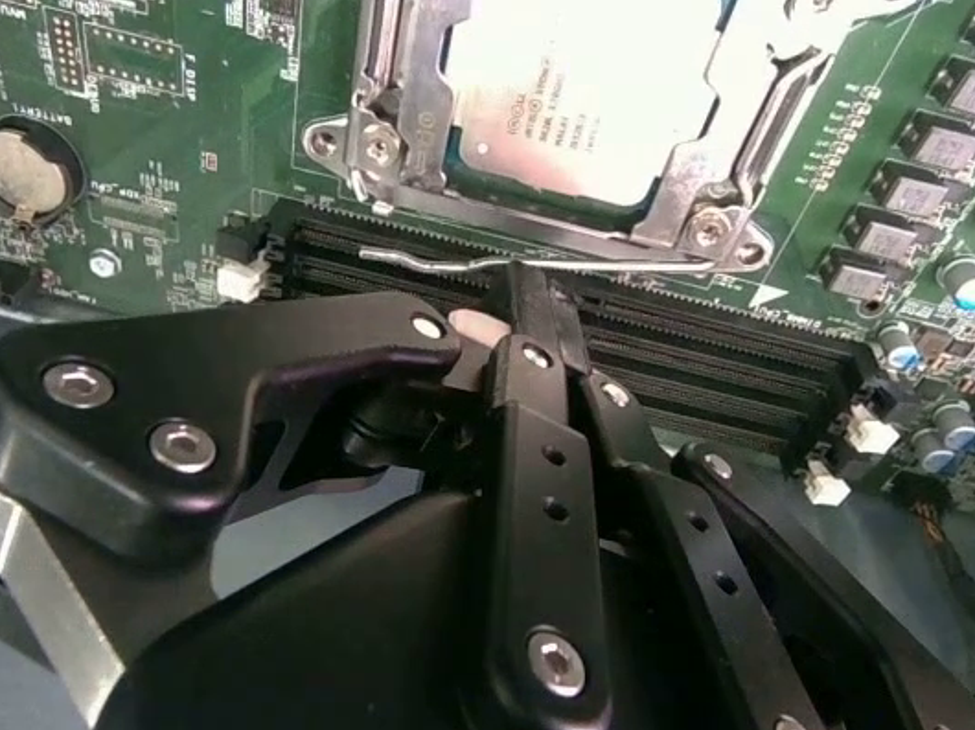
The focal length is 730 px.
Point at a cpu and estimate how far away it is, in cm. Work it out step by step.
Pixel: (600, 63)
Opposite edges: (450, 43), (712, 102)
Size in the image = √((712 − 450)² + (102 − 43)²) = 269 px
True size ≈ 5.0 cm
Distance = focal length × true size / size in the image = 730 × 5.0 / 269 = 13.6 cm
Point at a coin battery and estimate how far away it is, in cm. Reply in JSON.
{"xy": [24, 170], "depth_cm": 16.2}
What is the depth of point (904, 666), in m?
0.087
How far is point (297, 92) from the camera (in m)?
0.150
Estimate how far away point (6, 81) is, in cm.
15.5
